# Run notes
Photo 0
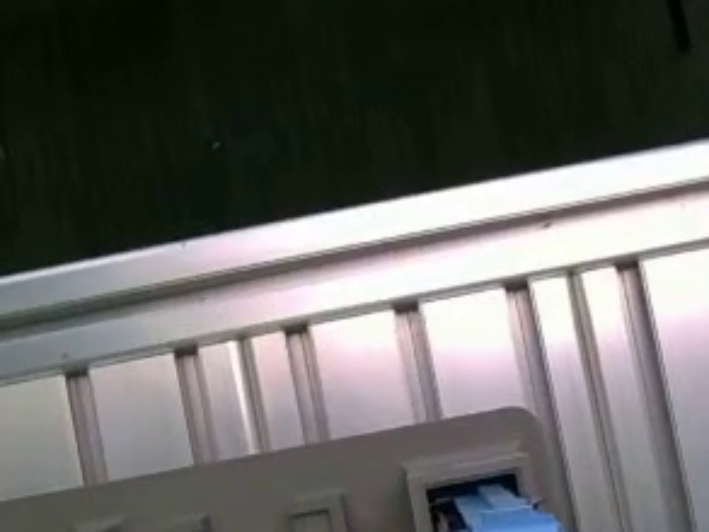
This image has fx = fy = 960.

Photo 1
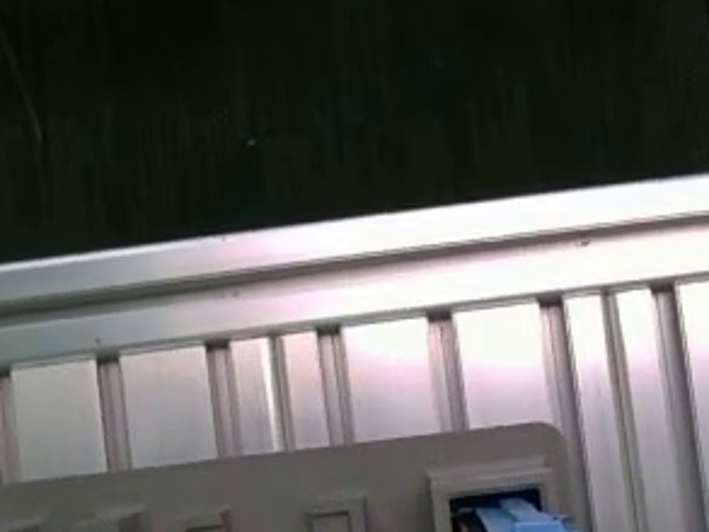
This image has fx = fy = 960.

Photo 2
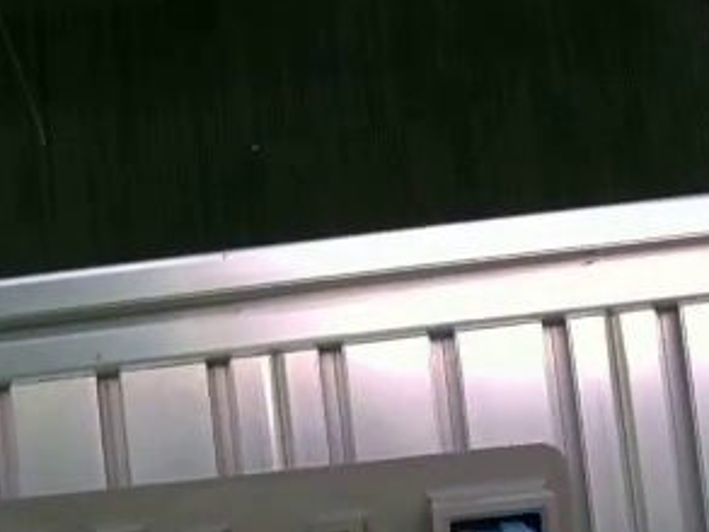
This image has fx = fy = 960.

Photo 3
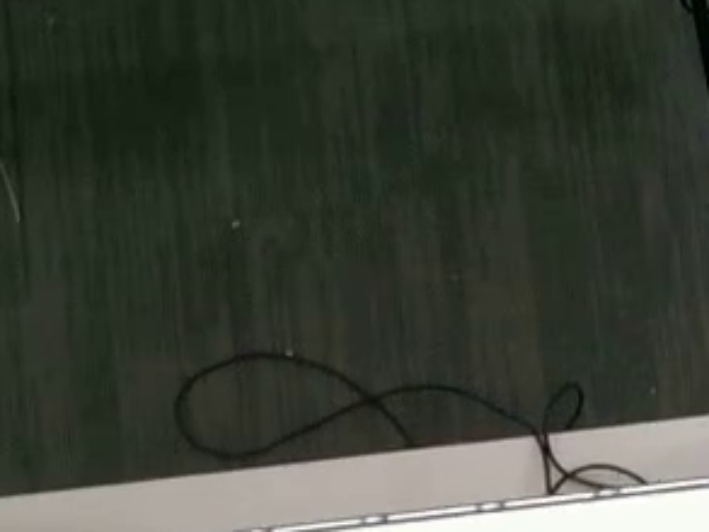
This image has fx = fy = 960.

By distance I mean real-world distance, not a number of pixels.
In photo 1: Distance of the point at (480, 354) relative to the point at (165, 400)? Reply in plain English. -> Around 111 millimeters, point to point.
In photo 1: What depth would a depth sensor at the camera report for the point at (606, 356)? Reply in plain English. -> 328 millimeters or so.
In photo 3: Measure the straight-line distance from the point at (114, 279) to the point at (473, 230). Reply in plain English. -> Looks like 406 millimeters.
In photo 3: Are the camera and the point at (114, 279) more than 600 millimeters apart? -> Yes.
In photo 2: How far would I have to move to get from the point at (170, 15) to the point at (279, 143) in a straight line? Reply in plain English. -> It comes to 204 millimeters.
